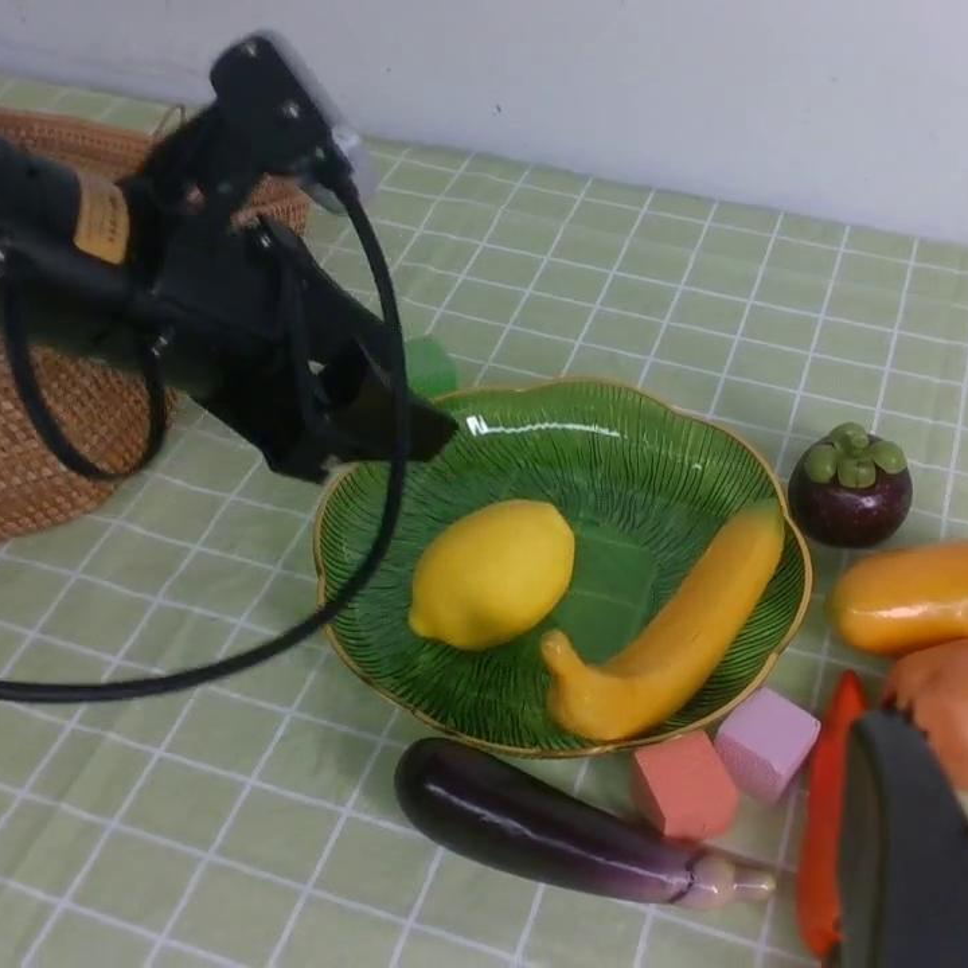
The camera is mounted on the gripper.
Looking at this picture, how long is the eggplant at (x=488, y=811)? Answer in a sentence.
The object referred to as the eggplant at (x=488, y=811) is roughly 0.148 m long.
Give your best guess for how wide the eggplant at (x=488, y=811) is. Answer in a sentence.
The real width of the eggplant at (x=488, y=811) is roughly 0.035 m.
